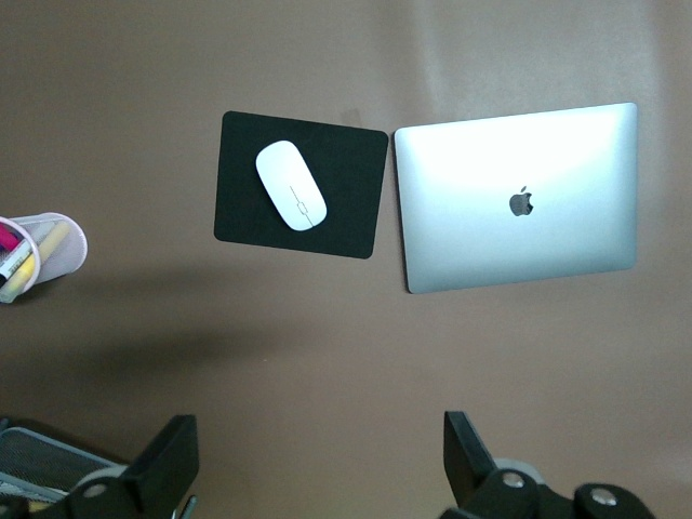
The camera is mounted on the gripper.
100 mm wide hole, the silver-grey laptop at pixel x=513, y=199 pass or not

no

Give me the longest visible dimension of the silver-grey laptop at pixel x=513, y=199.

302 mm

